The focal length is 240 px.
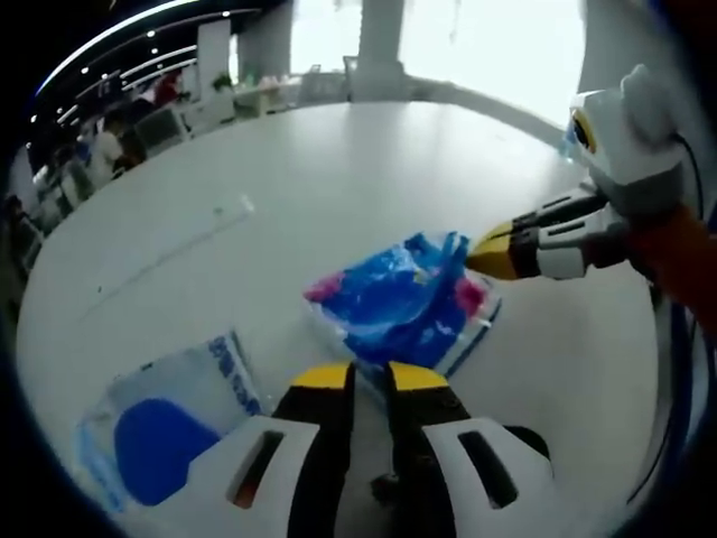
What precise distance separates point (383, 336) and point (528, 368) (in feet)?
0.407

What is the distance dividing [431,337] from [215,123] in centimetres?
281.0

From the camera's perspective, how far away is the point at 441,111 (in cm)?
96.2

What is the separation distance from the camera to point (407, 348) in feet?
0.443

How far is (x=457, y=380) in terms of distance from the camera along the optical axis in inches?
5.47

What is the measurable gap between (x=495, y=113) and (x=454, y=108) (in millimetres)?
568

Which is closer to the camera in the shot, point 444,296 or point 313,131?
point 444,296

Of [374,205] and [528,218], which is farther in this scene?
[374,205]

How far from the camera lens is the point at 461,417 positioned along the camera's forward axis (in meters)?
0.063

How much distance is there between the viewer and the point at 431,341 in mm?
144

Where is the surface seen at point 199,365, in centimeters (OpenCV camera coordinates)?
(-11.1, 6.8, 11.6)

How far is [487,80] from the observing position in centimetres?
134.3

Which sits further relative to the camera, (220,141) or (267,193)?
(220,141)

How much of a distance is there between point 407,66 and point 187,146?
2293 millimetres

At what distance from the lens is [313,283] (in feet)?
0.618

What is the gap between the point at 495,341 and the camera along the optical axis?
0.527 ft

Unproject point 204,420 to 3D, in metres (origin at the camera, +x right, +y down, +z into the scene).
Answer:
(-0.099, 0.096, 0.094)
